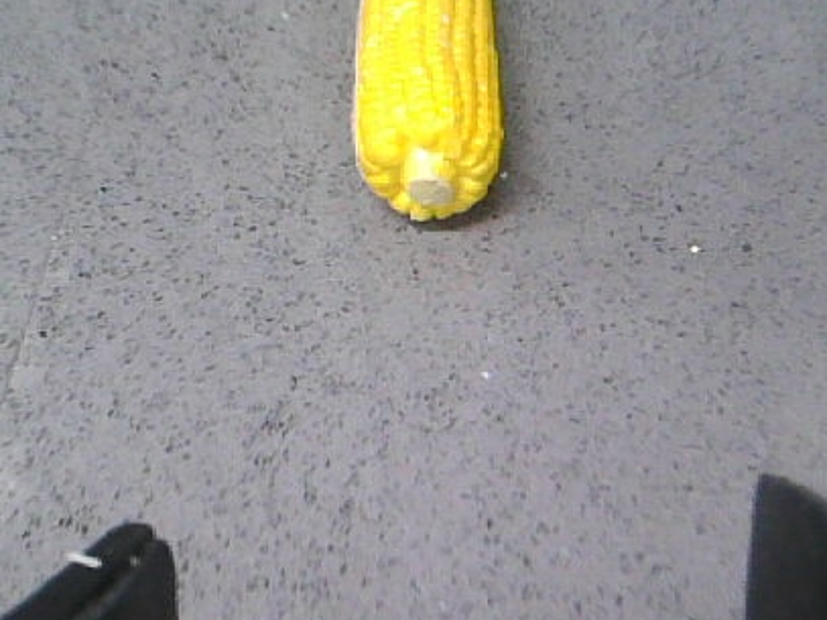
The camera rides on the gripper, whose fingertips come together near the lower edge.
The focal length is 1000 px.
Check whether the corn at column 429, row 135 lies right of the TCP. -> no
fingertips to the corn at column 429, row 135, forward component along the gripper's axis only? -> approx. 0.214 m
